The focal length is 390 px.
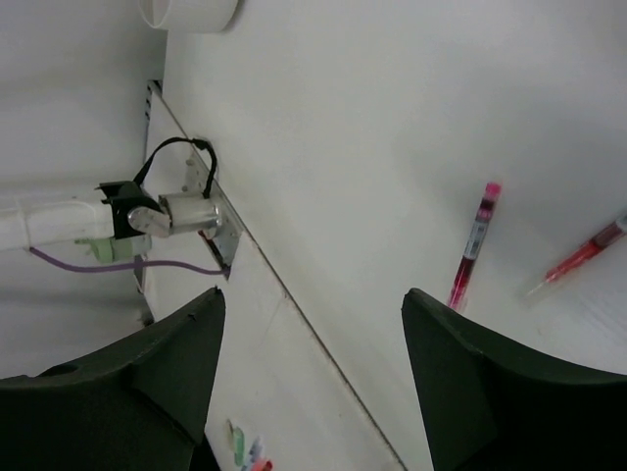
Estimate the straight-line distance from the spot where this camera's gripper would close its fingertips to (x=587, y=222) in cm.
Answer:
19.5

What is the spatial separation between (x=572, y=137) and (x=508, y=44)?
76mm

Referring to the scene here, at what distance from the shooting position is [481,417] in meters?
0.08

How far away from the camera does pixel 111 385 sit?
6.7 cm

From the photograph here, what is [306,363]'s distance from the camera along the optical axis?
1.690 feet

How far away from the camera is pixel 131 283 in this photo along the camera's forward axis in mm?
1230

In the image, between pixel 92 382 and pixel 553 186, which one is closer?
pixel 92 382

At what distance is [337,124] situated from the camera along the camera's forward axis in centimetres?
39.2

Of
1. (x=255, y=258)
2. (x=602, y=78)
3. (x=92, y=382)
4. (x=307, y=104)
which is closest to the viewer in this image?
(x=92, y=382)

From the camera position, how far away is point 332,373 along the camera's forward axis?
47.4cm

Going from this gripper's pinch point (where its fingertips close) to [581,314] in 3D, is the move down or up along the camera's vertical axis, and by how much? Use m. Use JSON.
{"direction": "down", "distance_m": 0.027}

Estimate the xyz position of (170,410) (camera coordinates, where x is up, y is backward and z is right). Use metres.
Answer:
(-0.042, -0.093, -0.037)

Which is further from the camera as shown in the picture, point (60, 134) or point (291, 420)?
point (60, 134)

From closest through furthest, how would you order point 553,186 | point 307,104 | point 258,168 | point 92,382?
point 92,382 < point 553,186 < point 307,104 < point 258,168

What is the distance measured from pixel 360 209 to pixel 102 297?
1.12 m

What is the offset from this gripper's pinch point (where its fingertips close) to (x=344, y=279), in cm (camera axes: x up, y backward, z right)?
(-2.2, -28.1, 2.9)

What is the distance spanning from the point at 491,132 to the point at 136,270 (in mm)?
1075

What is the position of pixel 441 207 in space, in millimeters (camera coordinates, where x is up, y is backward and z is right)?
(27, -318, 100)

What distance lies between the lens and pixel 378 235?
37.8 centimetres

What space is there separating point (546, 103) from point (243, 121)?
388mm

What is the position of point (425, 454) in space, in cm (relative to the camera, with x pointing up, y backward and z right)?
(-21.6, -38.4, 10.6)

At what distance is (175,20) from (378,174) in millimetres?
305

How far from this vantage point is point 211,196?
24.64 inches

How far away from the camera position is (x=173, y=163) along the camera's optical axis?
0.75 meters

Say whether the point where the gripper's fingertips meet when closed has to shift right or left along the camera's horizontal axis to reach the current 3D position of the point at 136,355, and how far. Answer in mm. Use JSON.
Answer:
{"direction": "left", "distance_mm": 37}

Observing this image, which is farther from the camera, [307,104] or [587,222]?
[307,104]

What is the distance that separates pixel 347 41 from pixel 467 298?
0.26 metres
